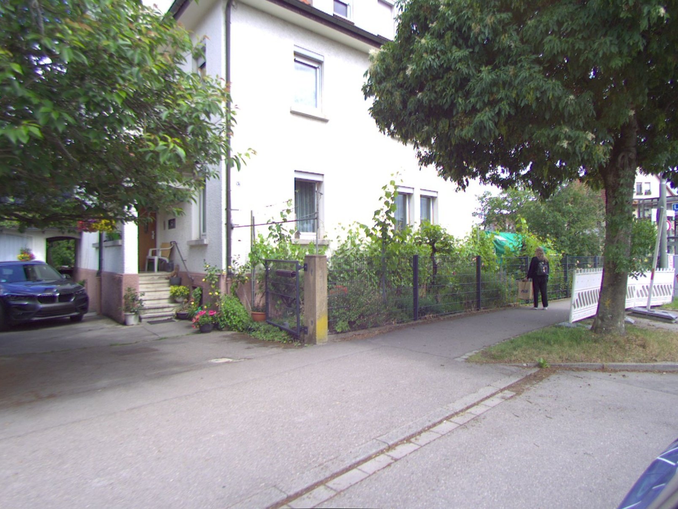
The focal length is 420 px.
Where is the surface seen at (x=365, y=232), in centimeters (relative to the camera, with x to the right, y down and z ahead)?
(77, -61, 1223)

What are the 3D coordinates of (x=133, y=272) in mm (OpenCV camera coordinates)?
(-6137, 514, 12464)

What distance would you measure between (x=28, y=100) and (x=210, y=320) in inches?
238

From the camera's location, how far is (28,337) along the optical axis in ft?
27.6

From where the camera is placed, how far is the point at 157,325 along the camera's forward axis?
31.4ft

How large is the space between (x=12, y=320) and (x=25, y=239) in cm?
649

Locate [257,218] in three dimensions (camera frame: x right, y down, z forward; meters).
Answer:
(-1.96, -0.84, 10.08)

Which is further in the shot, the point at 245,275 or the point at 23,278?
the point at 23,278

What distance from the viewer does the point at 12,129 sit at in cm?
305

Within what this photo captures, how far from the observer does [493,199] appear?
3376 cm

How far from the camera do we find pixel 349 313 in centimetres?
723

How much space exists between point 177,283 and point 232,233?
2789mm

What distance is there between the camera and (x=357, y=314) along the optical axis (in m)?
7.23

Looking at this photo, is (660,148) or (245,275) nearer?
(660,148)

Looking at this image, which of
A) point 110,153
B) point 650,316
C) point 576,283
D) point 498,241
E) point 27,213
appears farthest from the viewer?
point 498,241

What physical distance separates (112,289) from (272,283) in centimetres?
508

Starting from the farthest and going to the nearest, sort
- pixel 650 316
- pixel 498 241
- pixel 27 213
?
pixel 498 241 → pixel 650 316 → pixel 27 213

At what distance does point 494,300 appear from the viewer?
1115 cm

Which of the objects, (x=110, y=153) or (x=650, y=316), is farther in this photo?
(x=650, y=316)

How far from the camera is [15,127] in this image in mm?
3587

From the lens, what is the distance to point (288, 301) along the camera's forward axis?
29.0 ft

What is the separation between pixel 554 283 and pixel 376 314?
328 inches

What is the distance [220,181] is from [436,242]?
6.03m
